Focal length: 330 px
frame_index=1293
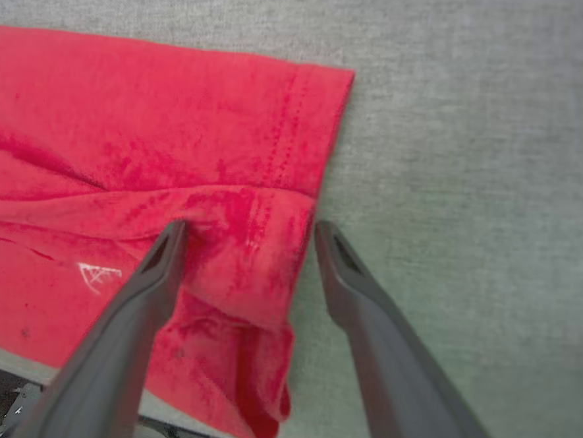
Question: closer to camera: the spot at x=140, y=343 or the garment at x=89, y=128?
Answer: the spot at x=140, y=343

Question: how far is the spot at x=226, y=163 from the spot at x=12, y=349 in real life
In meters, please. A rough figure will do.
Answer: around 0.14 metres

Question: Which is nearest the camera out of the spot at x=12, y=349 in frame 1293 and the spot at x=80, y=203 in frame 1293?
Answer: the spot at x=80, y=203 in frame 1293

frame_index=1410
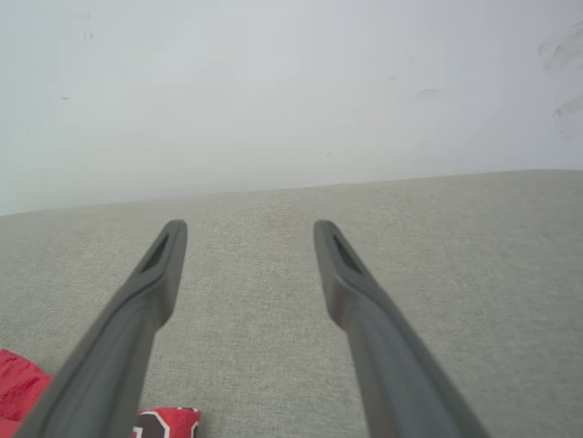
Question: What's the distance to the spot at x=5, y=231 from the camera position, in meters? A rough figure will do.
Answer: around 0.48 metres

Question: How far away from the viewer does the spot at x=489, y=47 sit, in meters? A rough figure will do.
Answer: around 0.48 metres

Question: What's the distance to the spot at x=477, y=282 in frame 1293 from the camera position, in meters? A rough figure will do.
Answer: around 0.11 metres

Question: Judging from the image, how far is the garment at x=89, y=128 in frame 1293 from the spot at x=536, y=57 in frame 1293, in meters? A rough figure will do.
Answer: around 0.15 metres

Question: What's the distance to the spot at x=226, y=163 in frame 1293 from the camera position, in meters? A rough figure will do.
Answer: around 0.11 metres

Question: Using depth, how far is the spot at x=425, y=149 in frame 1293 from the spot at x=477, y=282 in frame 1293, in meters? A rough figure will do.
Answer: around 0.04 metres

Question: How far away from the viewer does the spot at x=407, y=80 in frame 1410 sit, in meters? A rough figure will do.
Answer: around 0.52 metres

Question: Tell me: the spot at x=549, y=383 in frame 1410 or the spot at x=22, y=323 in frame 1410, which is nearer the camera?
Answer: the spot at x=549, y=383 in frame 1410

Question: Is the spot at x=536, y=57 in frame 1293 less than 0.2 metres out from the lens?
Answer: yes

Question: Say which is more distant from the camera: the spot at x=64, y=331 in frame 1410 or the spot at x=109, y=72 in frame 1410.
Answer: the spot at x=109, y=72 in frame 1410

